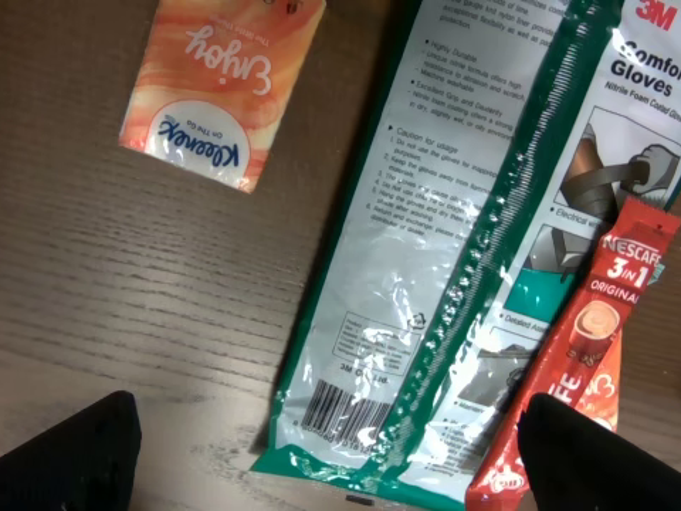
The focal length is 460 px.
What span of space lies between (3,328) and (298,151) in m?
0.15

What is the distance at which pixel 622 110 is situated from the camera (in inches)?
7.08

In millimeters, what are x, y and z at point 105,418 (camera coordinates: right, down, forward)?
(-44, 31, 85)

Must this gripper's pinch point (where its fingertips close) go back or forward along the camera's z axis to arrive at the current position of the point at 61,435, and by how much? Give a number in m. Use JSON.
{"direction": "back", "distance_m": 0.022}

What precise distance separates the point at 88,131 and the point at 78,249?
50 mm

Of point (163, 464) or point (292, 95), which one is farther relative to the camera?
point (163, 464)

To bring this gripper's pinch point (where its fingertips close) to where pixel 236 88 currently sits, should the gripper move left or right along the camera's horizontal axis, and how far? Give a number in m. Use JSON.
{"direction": "left", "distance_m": 0.032}

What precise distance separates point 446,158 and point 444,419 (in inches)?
4.74

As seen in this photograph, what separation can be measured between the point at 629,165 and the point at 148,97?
185 mm

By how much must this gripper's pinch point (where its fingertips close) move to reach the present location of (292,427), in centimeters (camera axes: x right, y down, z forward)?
(-1.9, 5.1, 13.0)

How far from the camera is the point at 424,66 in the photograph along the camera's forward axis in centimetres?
17.4

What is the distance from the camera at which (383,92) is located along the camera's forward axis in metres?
0.18

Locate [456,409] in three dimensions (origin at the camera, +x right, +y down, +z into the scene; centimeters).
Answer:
(5.3, 7.1, 21.5)

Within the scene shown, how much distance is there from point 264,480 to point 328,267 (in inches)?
5.15

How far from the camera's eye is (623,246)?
0.19 m

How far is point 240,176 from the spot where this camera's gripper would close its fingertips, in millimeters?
102

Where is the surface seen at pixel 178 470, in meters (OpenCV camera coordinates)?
(-0.084, 0.111, 0.235)

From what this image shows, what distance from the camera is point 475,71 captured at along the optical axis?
0.572 feet

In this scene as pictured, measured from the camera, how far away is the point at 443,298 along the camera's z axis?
0.20 m

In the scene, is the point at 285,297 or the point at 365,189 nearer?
the point at 365,189

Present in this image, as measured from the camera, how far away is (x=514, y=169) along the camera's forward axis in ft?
0.60

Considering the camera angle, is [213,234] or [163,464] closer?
[213,234]

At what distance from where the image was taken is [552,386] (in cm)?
20.8

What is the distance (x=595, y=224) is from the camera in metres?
0.19

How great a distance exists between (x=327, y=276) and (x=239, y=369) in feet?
0.23
